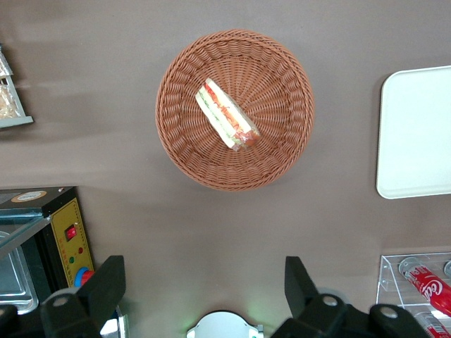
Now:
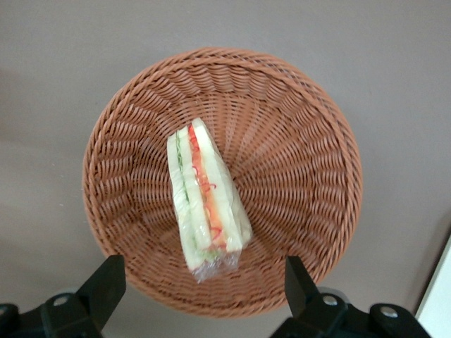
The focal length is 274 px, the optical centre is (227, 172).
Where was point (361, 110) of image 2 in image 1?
[299, 40]
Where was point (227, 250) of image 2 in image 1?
[245, 133]
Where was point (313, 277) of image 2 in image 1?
[301, 145]
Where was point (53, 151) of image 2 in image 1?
[133, 128]
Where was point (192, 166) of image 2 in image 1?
[214, 103]
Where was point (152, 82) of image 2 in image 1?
[178, 67]
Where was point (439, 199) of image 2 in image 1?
[366, 77]
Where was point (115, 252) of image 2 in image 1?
[188, 169]
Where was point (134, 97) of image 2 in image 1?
[171, 78]
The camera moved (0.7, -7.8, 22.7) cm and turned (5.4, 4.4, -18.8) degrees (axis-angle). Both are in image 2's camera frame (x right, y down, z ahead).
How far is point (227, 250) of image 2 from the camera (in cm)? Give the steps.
In image 1: (245, 133)
Lens distortion: small
With the camera's turn undone = (245, 133) rotated by (-5.4, -4.4, 18.8) degrees = (232, 163)
Disparity in y = 163 − 250 = -87 px
Pixels from centre = 163 − 172 = -9 px
Depth = (focal length × move down − pixels from centre × move ahead) ÷ disparity = (274 × (-7.8) − (-9) × 22.7) ÷ (-87) = (-2137.2 − (-204.3)) ÷ (-87) = -1932.9 ÷ (-87) = 22.2 cm
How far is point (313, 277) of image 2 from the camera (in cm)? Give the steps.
In image 1: (301, 145)
Lens distortion: small
With the camera's turn undone = (301, 145) rotated by (-5.4, -4.4, 18.8) degrees = (280, 192)
Disparity in y = 192 − 277 = -85 px
Pixels from centre = 192 − 172 = 20 px
Depth = (focal length × move down − pixels from centre × move ahead) ÷ disparity = (274 × (-7.8) − 20 × 22.7) ÷ (-85) = (-2137.2 − 454) ÷ (-85) = -2591.2 ÷ (-85) = 30.5 cm
